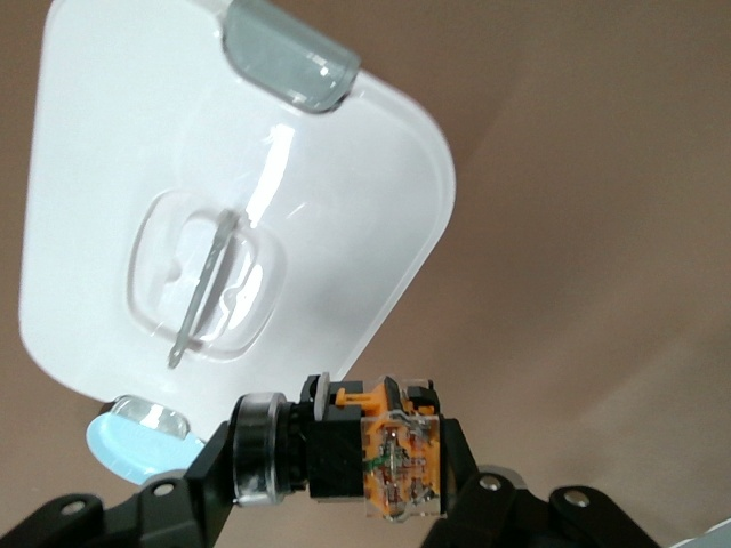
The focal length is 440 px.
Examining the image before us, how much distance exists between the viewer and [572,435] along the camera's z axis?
0.569 metres

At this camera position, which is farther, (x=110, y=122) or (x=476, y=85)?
(x=476, y=85)

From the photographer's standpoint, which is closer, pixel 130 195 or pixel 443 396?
pixel 130 195

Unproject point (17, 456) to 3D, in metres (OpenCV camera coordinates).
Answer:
(-0.572, 0.294, 0.716)

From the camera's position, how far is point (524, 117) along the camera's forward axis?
0.371m

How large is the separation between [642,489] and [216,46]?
739mm

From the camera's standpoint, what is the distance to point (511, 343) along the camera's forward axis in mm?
499

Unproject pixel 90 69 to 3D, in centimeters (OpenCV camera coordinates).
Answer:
(-14.5, -10.8, 22.9)

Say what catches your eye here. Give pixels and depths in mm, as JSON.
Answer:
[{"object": "blue plate", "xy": [127, 449], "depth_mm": 668}, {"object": "orange switch", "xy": [394, 446], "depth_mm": 133}, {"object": "box", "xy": [104, 150], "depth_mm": 253}]

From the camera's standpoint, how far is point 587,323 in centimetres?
47.7

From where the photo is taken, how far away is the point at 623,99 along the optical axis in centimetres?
35.7

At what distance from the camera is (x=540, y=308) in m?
0.472

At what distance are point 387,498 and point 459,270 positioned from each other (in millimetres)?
341

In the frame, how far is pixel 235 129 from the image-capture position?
24.0 centimetres

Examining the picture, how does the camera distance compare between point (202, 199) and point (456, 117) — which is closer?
point (202, 199)

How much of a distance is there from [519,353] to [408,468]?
40.6 cm

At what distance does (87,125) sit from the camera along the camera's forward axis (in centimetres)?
24.5

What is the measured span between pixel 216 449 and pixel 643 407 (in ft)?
1.848
